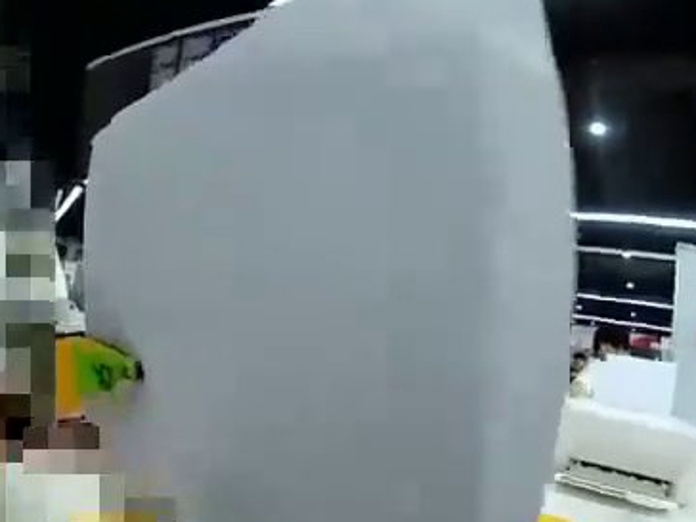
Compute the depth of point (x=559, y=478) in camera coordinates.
60.1 cm
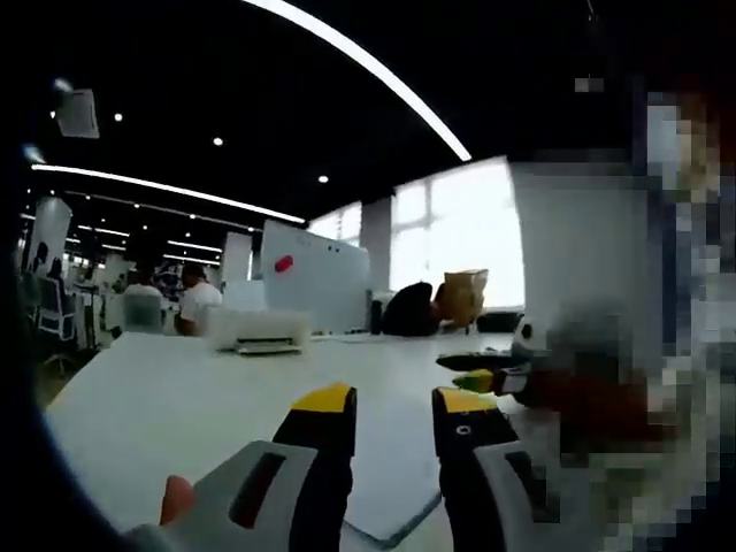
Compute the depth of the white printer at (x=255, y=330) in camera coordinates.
77.4 cm
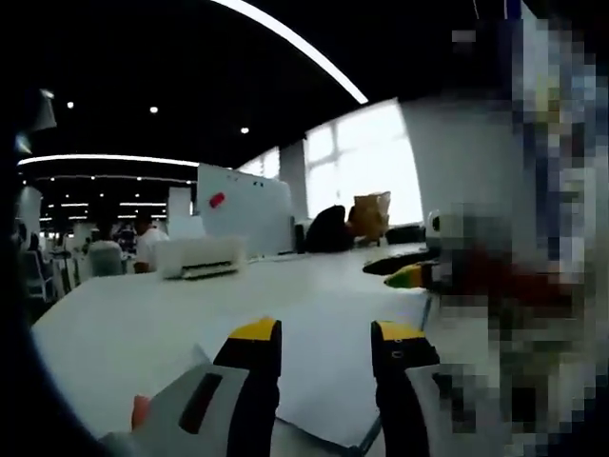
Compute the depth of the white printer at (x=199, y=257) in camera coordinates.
71.4 cm
